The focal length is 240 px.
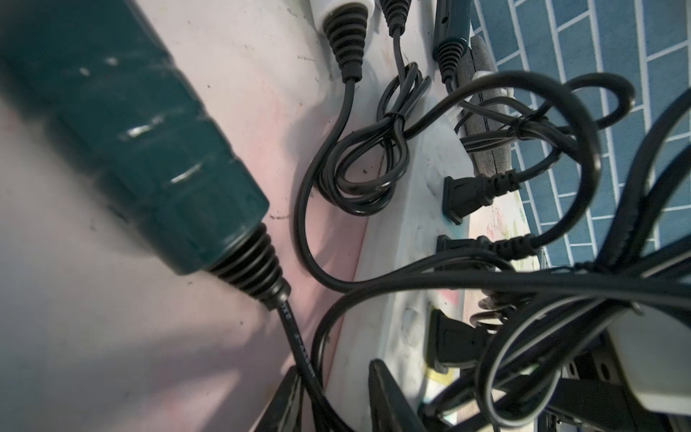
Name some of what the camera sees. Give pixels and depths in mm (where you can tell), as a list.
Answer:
- thin cord [295,341]
- dark green blow dryer [149,149]: 52 mm

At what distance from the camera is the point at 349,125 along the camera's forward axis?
0.133 metres

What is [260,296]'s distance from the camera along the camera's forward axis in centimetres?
8.2

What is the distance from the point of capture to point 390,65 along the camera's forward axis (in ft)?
0.565

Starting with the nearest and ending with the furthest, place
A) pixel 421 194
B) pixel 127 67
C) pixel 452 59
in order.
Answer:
pixel 127 67
pixel 421 194
pixel 452 59

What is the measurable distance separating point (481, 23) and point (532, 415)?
52.3 centimetres

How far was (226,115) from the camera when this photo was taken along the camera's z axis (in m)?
0.086

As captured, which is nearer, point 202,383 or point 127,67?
point 127,67

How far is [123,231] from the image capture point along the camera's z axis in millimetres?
66

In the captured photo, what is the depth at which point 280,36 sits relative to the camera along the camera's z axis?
0.107 metres

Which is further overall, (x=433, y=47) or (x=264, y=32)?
(x=433, y=47)

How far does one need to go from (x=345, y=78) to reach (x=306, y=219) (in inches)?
2.80

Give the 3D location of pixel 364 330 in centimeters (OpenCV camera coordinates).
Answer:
(1.1, 4.2, 10.8)

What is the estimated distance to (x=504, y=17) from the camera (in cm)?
38.8

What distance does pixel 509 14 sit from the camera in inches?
15.10

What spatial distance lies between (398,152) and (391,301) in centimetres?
7.5

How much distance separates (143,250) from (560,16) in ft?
1.866

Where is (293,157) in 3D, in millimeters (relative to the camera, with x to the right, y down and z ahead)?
(-20, -29, 106)
